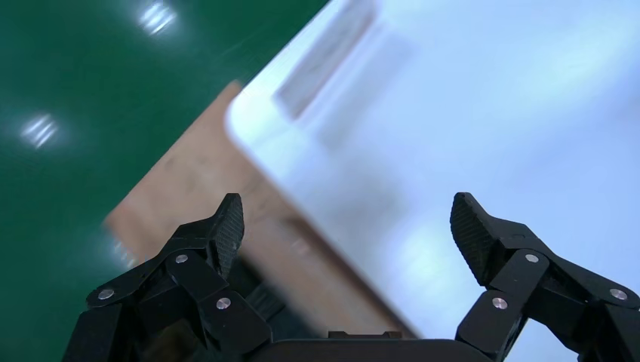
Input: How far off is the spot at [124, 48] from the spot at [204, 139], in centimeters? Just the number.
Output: 18.5
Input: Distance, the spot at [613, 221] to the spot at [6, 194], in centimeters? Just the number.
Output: 86.7
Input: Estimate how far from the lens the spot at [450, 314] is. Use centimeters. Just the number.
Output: 44.9
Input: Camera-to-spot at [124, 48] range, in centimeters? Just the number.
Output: 48.2
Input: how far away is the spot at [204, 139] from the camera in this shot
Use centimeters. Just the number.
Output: 47.3
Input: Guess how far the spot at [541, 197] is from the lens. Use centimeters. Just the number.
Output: 44.6
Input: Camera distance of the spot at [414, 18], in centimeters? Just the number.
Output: 45.9
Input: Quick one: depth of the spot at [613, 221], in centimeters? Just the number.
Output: 43.8
